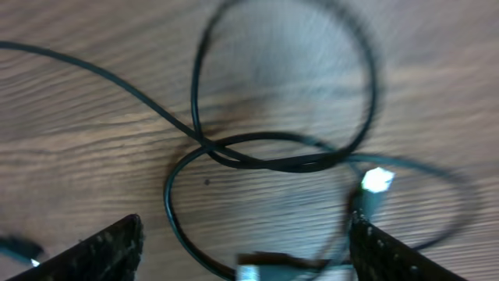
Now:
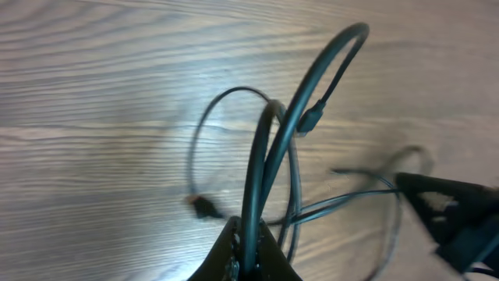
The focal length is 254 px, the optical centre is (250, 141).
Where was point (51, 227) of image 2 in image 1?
hidden
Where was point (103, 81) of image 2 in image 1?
[125, 45]
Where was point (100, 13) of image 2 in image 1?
out of view
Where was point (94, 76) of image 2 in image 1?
[112, 39]
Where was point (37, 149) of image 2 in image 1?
[70, 163]
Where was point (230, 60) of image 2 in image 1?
out of view
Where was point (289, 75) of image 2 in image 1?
out of view
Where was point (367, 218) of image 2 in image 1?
out of view
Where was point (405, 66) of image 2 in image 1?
out of view
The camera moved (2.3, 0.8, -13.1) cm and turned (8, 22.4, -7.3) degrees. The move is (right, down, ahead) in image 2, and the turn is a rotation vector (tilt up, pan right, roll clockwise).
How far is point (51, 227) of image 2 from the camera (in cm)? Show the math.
In image 1: hidden, so can't triangulate
Estimated depth: about 24.7 cm
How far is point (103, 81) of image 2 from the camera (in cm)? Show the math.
In image 1: (125, 45)
Lens distortion: small
Without the rotation = (125, 45) rotated by (-8, -22.4, 7.3) degrees = (-7, 34)
Shift in x = -7 - 103 = -110 px
Pixels from centre = -7 - 250 = -257 px
Depth = (focal length * move right - pixels from centre * move ahead) / shift = (254 * 2.3 - (-257) * (-13.1)) / (-110) = (584.2 - 3366.7) / (-110) = -2782.5 / (-110) = 25.3 cm
